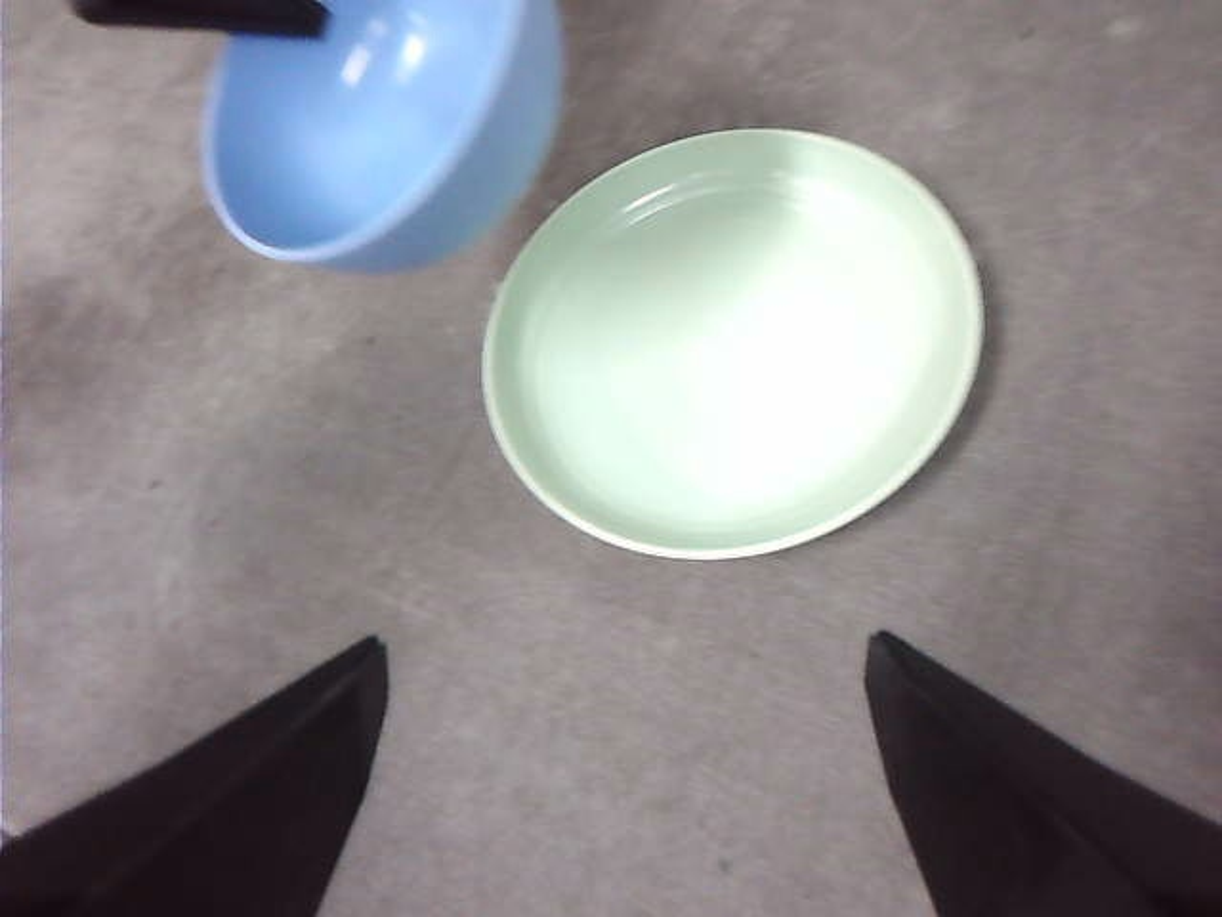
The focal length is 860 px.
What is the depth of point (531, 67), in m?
0.265
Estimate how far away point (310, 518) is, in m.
0.385
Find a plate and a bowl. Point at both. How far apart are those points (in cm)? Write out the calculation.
Plate: at (736, 344), depth ≈ 36.7 cm
Bowl: at (373, 125), depth ≈ 33.6 cm
Offset across the image ≈ 16.6 cm
Depth offset = 36.7 - 33.6 = 3.1 cm
Distance = sqrt(offset across the image^2 + depth offset^2) = sqrt(16.6^2 + 3.1^2) = 16.9 cm
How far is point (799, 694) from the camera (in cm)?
30.8
